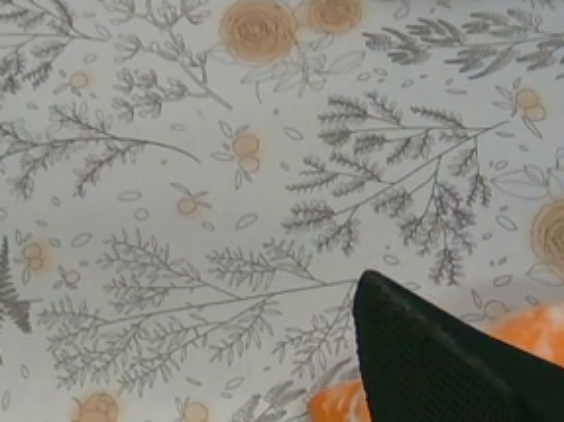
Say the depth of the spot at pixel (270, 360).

Around 13.9 inches

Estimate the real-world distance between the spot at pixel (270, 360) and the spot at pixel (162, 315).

Around 2.1 inches

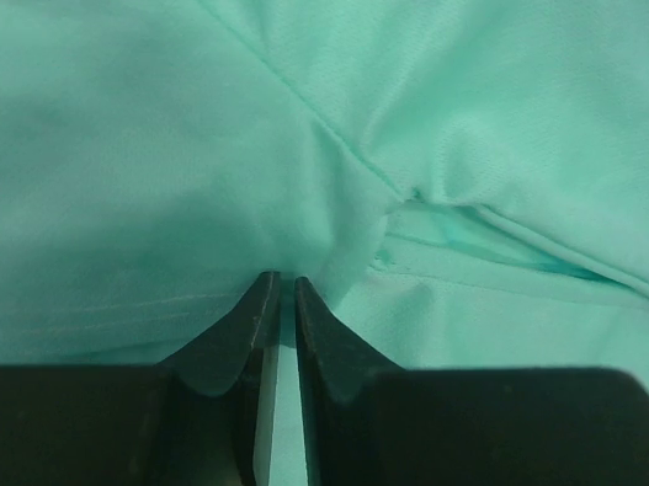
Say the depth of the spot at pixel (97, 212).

Around 5.2 inches

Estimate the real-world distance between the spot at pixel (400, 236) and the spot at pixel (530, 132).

Around 2.2 inches

